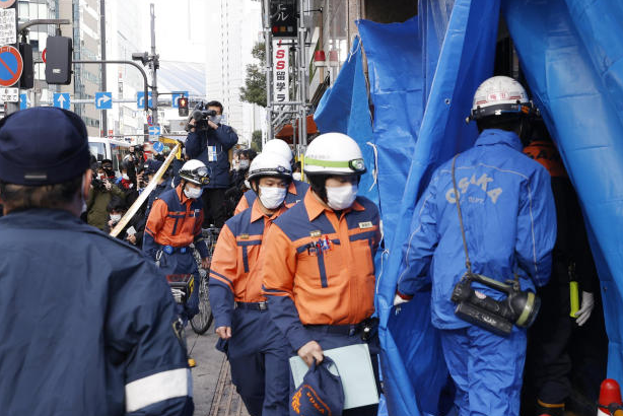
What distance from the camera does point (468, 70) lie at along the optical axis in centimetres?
332

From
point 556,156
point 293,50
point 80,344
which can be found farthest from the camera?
point 293,50

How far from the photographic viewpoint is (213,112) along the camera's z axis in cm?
948

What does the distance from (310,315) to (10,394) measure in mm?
1942

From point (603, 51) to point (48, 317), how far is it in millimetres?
1813

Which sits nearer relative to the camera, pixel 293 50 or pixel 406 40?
pixel 406 40

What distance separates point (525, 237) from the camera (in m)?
3.09

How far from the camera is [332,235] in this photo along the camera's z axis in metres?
3.48

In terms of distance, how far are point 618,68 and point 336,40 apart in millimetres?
7970

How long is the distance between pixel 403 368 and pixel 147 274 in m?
2.02

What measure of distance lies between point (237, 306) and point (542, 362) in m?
1.95

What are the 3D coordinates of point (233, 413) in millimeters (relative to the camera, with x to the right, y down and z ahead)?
(-602, 1605, 5551)

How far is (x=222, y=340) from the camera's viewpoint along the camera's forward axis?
4.47 m

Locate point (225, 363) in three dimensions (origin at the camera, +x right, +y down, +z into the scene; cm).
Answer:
(-83, 152, 692)

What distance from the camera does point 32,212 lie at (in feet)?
5.82

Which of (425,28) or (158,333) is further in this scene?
(425,28)

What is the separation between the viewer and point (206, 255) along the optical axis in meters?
7.57

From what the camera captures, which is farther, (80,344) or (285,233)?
(285,233)

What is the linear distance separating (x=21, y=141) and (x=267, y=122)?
103 ft

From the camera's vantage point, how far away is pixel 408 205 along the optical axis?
3513 mm

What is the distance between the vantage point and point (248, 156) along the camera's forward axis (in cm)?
1026

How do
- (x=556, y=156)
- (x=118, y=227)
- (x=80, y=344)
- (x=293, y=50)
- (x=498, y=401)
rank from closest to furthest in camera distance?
(x=80, y=344), (x=498, y=401), (x=556, y=156), (x=118, y=227), (x=293, y=50)

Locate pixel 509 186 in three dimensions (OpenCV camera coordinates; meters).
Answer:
(0.88, -0.10, 3.08)
